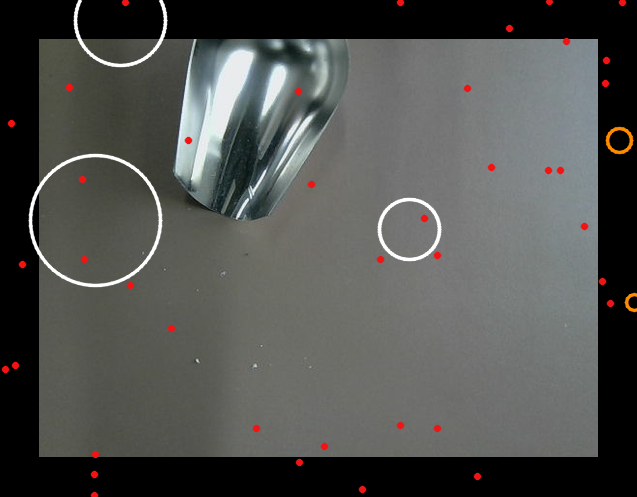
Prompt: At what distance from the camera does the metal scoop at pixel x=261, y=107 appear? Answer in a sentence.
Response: The z-distance from the camera to the metal scoop at pixel x=261, y=107 is 0.285 meters.

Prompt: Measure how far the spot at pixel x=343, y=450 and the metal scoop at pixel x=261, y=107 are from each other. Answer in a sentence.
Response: The straight-line distance between the spot at pixel x=343, y=450 and the metal scoop at pixel x=261, y=107 is 0.239 meters.

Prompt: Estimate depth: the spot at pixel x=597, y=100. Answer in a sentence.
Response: The spot at pixel x=597, y=100 has a depth from the camera of 0.320 meters.

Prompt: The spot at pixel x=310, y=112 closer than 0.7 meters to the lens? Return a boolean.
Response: true

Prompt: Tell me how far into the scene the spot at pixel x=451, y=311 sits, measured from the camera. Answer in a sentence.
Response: The z-distance from the camera to the spot at pixel x=451, y=311 is 0.315 meters.

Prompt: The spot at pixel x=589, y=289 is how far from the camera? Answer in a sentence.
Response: Relative to the camera, the spot at pixel x=589, y=289 sits at a depth of 0.319 meters.

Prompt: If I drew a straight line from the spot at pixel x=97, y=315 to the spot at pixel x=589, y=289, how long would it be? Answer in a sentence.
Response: The actual distance between the spot at pixel x=97, y=315 and the spot at pixel x=589, y=289 is close to 0.345 meters.

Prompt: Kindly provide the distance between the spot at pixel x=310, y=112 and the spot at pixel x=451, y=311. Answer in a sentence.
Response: Measured in 3D, the distance from the spot at pixel x=310, y=112 to the spot at pixel x=451, y=311 is 0.167 meters.

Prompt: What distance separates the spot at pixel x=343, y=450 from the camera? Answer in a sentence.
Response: In this image, the depth of the spot at pixel x=343, y=450 is roughly 0.312 meters.

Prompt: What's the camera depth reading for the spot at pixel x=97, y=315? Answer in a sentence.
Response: The spot at pixel x=97, y=315 appears at a camera distance of 0.306 meters.

